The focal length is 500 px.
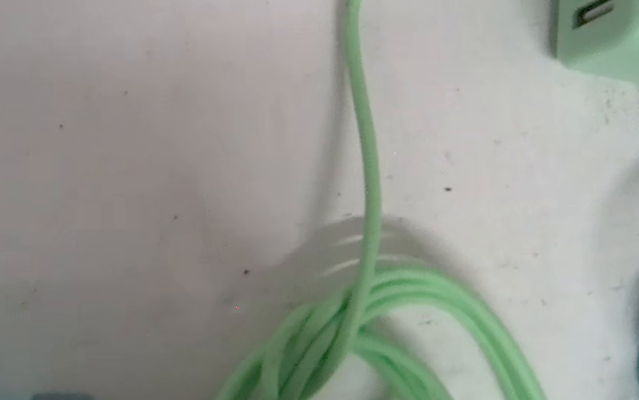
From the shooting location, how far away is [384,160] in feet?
0.441

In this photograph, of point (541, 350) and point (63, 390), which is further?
point (541, 350)

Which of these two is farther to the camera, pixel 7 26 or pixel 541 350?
pixel 541 350

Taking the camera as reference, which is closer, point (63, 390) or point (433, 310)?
point (63, 390)

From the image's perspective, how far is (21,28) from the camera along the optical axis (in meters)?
0.114

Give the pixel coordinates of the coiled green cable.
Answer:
[388,367]

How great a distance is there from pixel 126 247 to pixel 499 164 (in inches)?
3.87

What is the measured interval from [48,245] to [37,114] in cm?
3.0

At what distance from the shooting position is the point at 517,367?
0.136 metres

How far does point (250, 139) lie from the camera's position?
0.126m

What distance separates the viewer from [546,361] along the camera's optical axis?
142 millimetres

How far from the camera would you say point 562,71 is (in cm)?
14.8

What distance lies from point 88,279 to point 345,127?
2.87 inches

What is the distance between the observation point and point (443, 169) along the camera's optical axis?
0.138 metres

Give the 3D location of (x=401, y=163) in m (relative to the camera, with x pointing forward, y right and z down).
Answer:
(0.135, 0.020, -0.009)

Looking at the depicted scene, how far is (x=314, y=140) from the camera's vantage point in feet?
0.427

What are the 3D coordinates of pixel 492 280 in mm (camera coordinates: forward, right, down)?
(139, 43, 19)

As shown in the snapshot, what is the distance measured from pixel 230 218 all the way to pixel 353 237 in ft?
0.103
